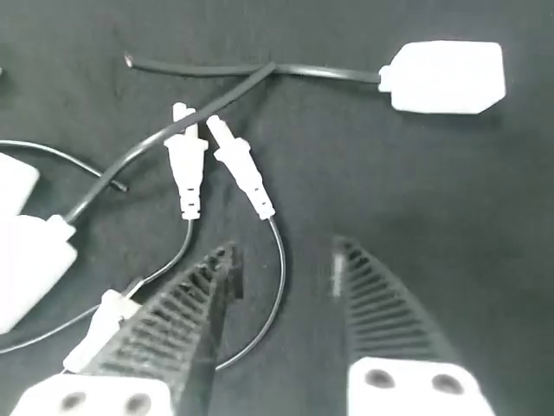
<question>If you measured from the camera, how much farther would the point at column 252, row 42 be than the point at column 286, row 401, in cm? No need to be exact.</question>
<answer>3 centimetres</answer>
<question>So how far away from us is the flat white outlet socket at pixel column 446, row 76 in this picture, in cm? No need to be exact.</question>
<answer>19 centimetres</answer>
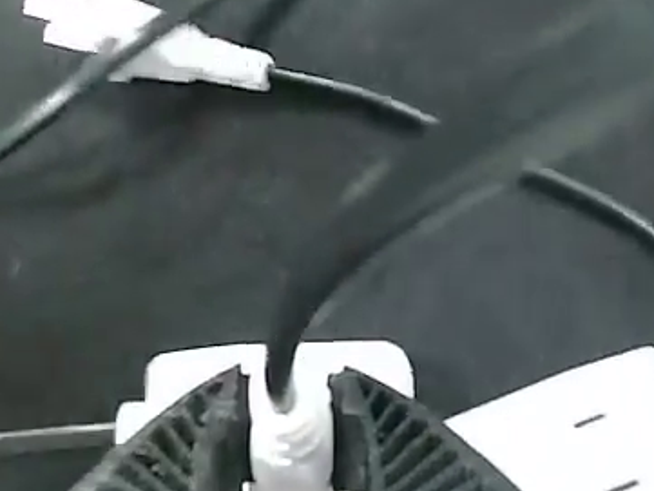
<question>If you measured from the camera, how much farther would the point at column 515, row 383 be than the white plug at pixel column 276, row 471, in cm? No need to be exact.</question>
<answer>4 centimetres</answer>
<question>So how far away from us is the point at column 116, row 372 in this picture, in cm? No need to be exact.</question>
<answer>17 centimetres</answer>
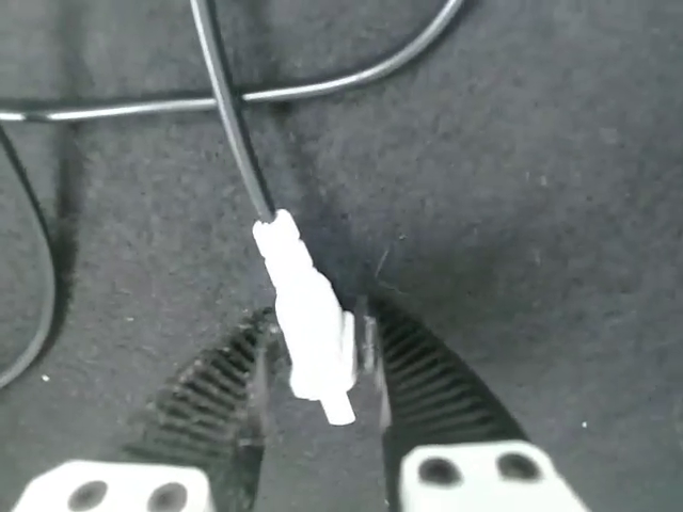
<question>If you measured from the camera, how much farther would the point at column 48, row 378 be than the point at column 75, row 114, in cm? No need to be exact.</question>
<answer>4 centimetres</answer>
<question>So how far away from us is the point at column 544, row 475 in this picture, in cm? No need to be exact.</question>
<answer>8 centimetres</answer>
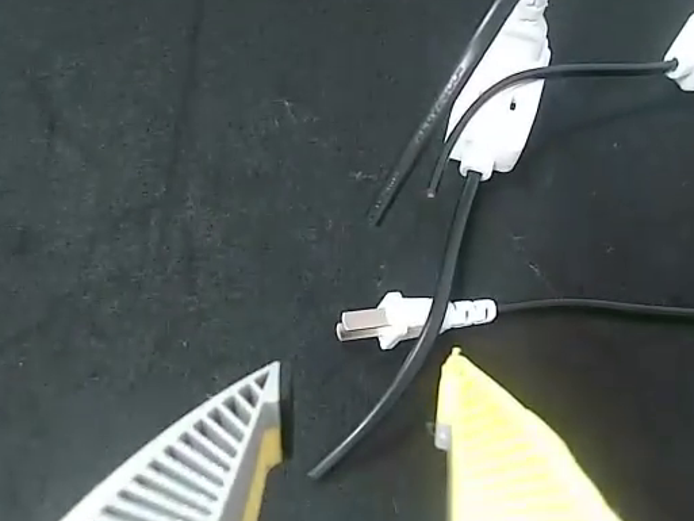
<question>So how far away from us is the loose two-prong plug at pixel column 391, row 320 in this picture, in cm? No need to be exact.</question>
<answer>20 centimetres</answer>
